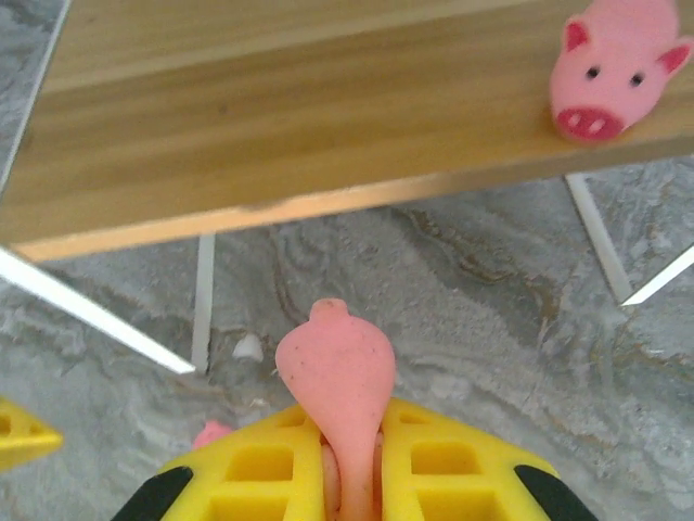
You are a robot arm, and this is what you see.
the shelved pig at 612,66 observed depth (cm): 11.7
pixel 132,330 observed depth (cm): 21.0
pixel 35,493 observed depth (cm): 26.0
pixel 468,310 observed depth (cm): 28.0
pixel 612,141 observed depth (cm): 13.2
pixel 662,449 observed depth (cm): 23.0
